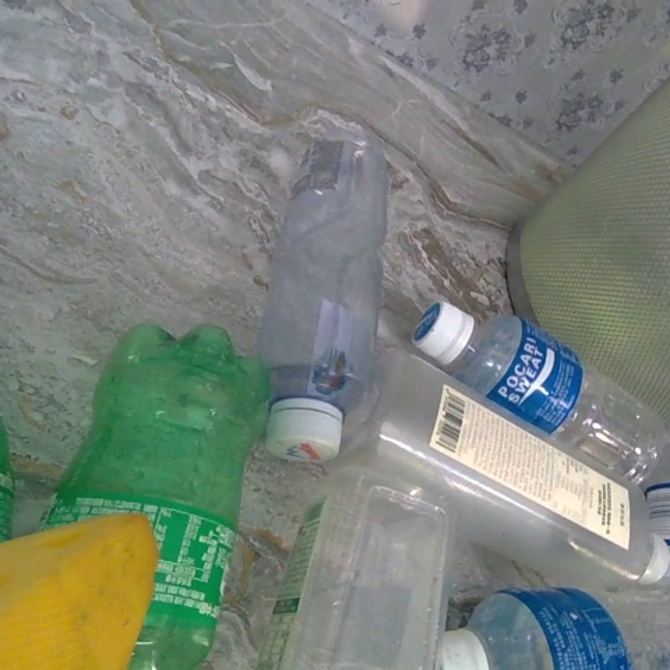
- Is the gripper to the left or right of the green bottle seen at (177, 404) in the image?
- right
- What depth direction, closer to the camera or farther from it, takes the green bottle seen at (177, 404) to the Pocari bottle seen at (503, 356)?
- farther
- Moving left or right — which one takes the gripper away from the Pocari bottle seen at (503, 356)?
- left
